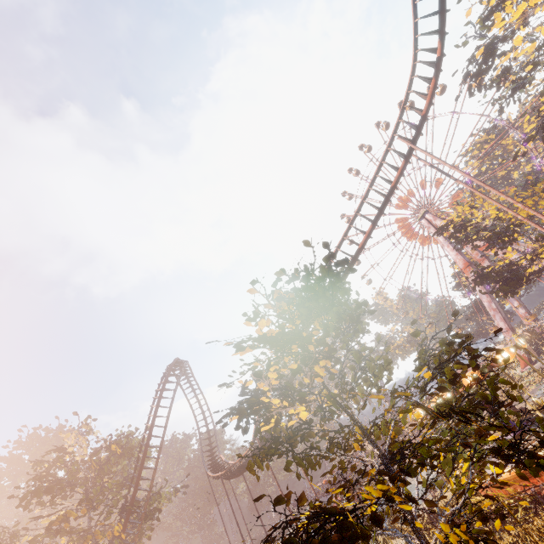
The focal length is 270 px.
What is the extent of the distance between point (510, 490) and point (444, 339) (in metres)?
12.7

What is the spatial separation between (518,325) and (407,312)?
35.9m

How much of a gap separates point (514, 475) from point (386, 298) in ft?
175

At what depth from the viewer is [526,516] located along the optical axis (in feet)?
38.5

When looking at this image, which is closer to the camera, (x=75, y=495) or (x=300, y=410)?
(x=300, y=410)

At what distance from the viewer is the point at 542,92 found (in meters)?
29.1

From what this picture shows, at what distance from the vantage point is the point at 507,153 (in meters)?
61.5

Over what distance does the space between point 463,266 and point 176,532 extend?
104 m

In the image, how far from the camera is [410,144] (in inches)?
645

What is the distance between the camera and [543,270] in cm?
2972

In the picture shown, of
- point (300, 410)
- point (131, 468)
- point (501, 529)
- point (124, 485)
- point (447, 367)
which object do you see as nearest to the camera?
point (447, 367)

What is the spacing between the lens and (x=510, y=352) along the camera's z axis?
45.5ft

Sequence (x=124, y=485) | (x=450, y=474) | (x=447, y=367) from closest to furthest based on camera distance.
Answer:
(x=447, y=367), (x=450, y=474), (x=124, y=485)

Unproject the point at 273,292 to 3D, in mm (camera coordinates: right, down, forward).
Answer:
(28, 455, 5949)

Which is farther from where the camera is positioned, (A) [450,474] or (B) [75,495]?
(B) [75,495]

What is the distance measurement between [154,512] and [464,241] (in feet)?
154

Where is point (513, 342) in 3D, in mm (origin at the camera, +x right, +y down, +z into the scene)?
(12822, 3763, 14422)

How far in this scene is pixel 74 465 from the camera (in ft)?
88.4

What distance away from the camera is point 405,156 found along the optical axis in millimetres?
17281

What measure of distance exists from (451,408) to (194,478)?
300 ft

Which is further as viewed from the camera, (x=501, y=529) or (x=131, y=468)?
(x=131, y=468)

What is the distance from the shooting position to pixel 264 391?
5316 millimetres

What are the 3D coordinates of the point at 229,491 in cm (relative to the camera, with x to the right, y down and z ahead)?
(-1122, 5746, 7112)
